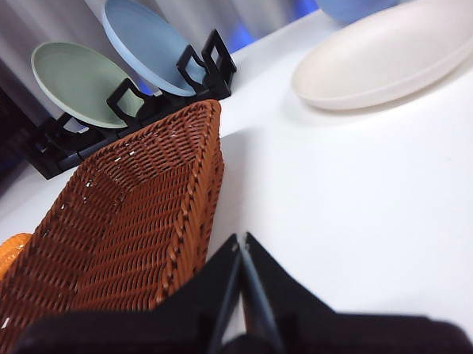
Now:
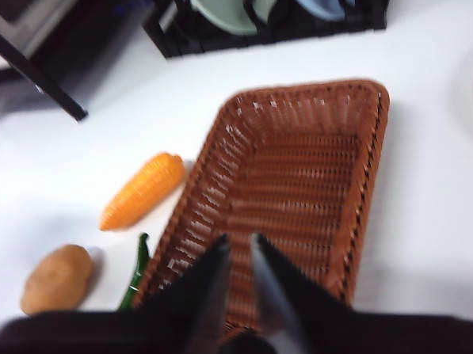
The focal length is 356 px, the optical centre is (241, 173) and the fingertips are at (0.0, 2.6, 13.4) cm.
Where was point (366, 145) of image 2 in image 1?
[200, 146]
